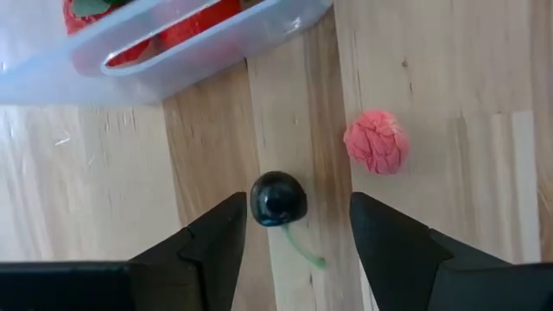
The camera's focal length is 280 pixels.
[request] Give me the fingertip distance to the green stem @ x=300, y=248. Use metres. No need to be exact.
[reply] ~0.04m
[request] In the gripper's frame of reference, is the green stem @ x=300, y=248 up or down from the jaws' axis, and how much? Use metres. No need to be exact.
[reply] down: 0.03m
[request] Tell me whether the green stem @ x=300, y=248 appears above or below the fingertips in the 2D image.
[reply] below
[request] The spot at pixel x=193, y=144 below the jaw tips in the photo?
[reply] no
